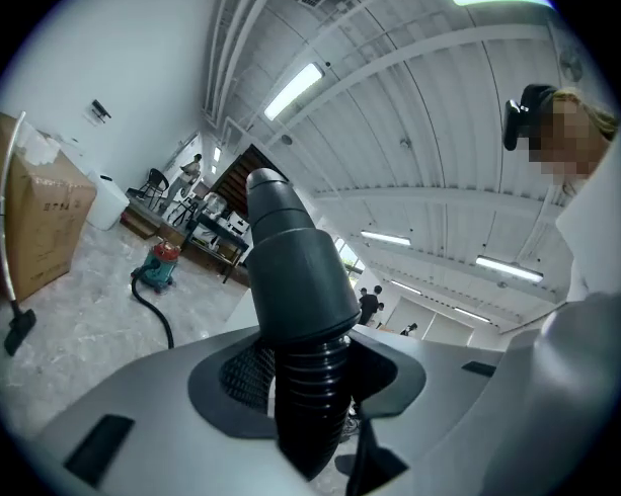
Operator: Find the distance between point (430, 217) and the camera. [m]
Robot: approximately 2.23 metres
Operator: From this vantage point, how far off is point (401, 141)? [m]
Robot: approximately 1.50 metres
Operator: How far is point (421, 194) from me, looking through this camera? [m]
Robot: approximately 1.85 metres
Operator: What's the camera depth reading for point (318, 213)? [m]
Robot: approximately 3.95 metres
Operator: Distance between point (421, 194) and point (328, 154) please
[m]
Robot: approximately 1.63 metres
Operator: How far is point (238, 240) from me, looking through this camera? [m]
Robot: approximately 2.51 metres
